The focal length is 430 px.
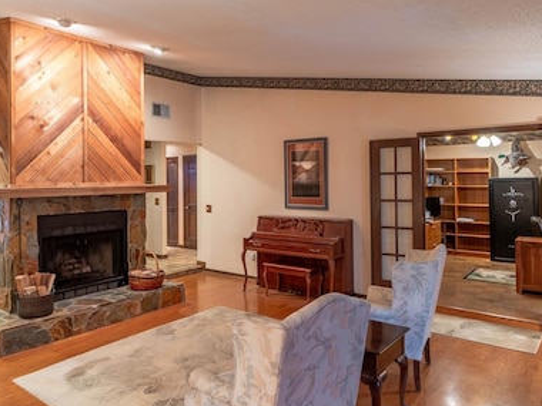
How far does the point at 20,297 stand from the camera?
4.01 metres

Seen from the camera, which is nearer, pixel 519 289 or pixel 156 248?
pixel 519 289

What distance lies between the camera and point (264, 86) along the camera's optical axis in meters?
6.34

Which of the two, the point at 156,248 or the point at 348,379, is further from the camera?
the point at 156,248

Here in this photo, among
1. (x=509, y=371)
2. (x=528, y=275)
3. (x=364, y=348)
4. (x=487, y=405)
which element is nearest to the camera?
(x=364, y=348)

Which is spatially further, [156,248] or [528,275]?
[156,248]

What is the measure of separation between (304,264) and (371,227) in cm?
102

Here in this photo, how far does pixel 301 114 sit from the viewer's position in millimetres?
6208

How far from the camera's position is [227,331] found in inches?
177

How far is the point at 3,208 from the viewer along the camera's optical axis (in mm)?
4141

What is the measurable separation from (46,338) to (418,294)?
3344mm

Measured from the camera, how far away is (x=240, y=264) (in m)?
6.90

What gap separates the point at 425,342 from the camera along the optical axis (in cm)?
355

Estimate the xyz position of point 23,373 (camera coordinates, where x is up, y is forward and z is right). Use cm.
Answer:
(-138, 340, -201)

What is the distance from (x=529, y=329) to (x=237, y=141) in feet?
14.4

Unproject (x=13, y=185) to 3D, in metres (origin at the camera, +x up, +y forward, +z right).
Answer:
(0.17, 4.07, -2.55)

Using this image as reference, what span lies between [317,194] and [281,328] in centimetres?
443

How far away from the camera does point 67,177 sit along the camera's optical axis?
4.54 meters

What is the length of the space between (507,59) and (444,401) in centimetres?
277

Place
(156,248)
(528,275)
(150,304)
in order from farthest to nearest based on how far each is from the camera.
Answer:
(156,248)
(528,275)
(150,304)

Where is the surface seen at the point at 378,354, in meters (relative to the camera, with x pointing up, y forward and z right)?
(-0.84, 2.53, 0.59)

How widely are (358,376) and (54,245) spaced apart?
12.4 feet

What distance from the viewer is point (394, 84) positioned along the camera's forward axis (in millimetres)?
5477
